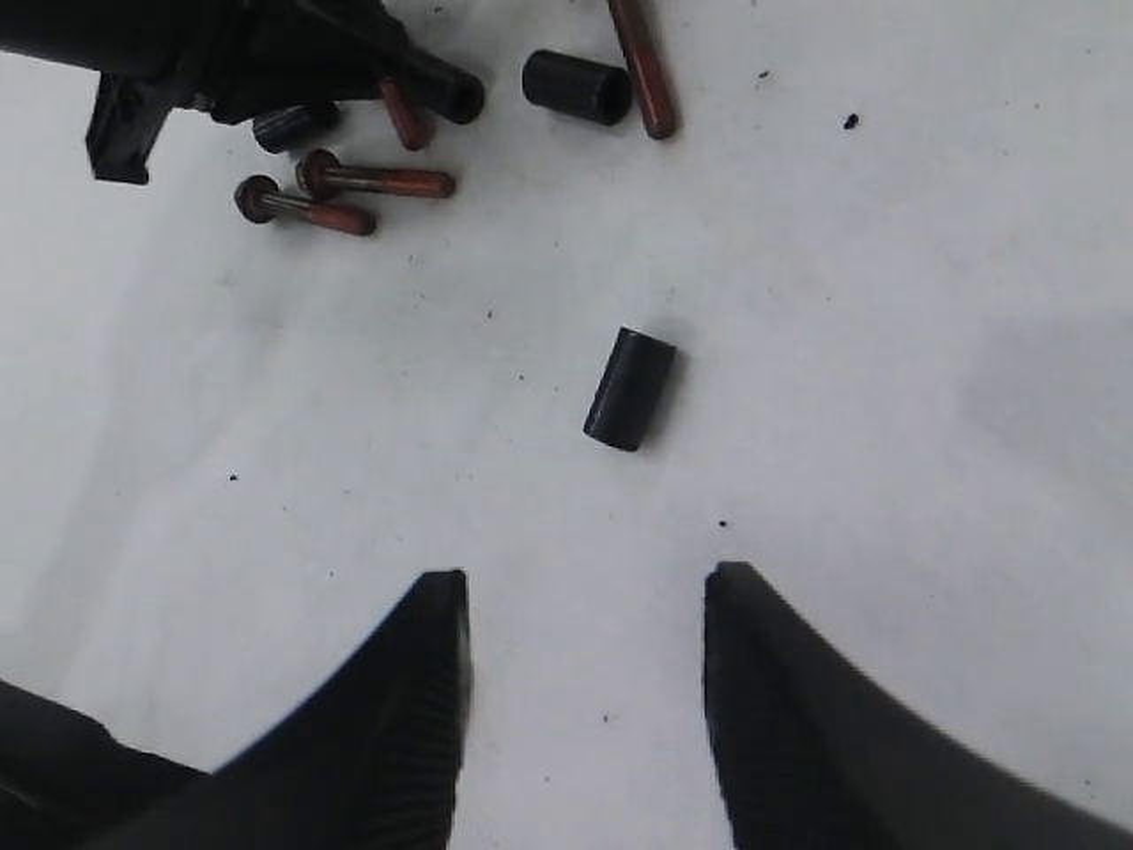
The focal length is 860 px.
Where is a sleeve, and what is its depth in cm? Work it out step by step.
Location: (631, 388)
Edge pixels: (610, 445), (651, 337)
Span in the image = sqrt((651 - 610)**2 + (445 - 337)**2) = 116 px
Physical span ~ 3.4 cm
Distance = focal length * physical span / span in the image = 860 * 3.4 / 116 = 25.2 cm
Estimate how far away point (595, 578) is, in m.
0.271
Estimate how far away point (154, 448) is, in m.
0.412
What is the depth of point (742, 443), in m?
0.249
